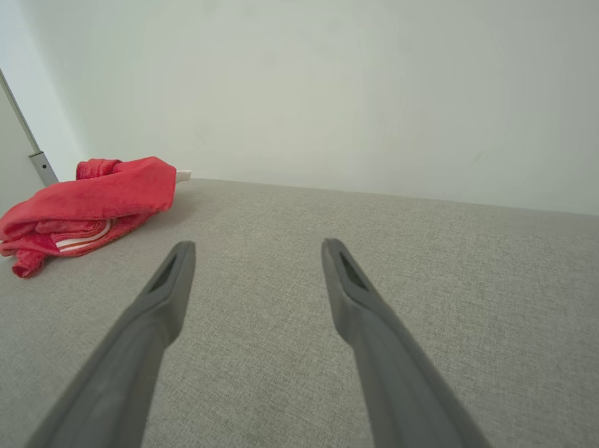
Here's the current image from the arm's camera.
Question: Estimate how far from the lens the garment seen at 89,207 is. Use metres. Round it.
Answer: about 0.35 m

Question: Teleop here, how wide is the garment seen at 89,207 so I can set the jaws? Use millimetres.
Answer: about 81 mm

